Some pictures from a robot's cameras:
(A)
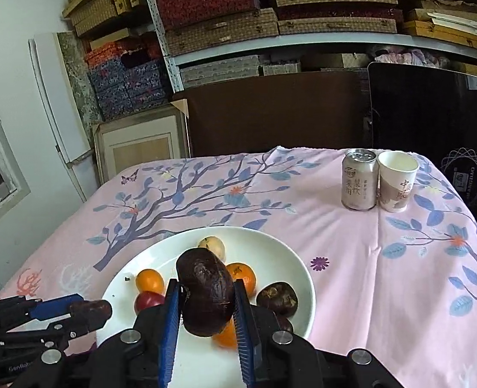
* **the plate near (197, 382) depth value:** 21.0 centimeters
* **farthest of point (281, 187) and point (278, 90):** point (278, 90)
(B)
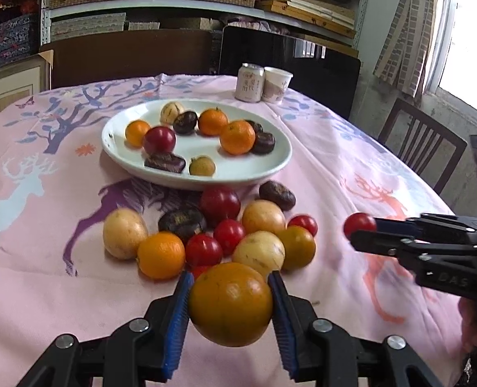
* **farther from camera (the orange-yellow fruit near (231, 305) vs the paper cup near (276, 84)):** the paper cup
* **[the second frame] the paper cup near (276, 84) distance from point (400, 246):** 52.3 centimeters
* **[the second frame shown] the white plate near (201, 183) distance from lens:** 24.2 centimeters
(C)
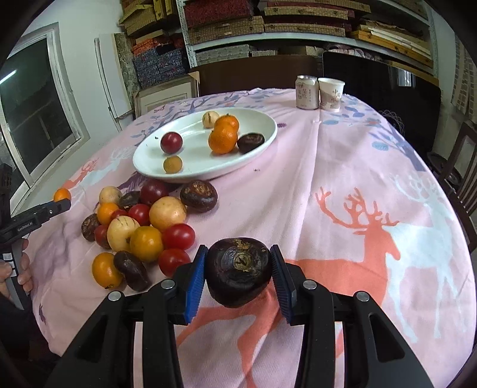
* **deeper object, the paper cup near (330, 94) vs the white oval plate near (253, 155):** the paper cup
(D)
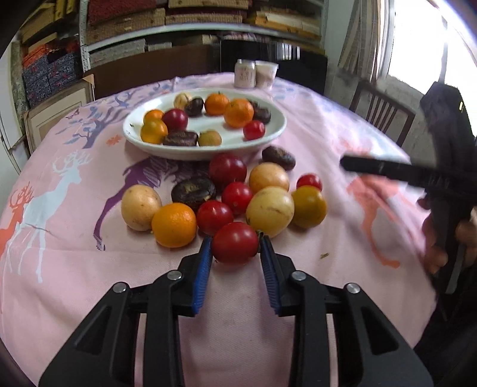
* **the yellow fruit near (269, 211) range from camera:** 13.1 centimeters
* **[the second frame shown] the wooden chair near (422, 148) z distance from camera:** 80.5 centimeters
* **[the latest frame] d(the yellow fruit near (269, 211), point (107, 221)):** 15.7 centimeters
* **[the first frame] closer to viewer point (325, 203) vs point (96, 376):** point (96, 376)
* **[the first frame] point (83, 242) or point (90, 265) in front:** point (90, 265)
